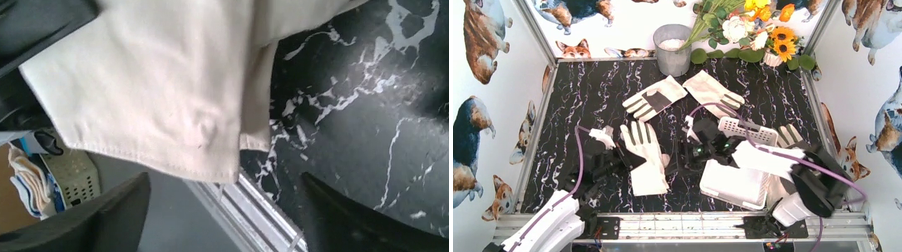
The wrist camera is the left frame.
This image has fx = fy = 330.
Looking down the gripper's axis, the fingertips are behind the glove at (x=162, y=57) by 2 in.
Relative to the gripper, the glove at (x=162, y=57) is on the left.
